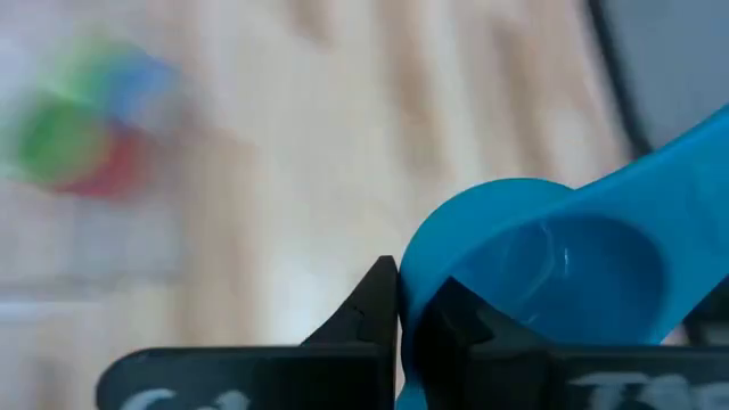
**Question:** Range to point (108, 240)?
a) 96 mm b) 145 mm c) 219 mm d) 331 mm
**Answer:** d

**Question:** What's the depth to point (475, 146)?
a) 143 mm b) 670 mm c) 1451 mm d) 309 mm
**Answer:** d

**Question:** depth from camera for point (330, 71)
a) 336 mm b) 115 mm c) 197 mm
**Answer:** a

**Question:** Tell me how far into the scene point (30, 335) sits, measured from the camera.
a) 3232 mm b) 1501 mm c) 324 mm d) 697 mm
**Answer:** c

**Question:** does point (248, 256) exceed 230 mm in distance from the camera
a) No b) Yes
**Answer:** b

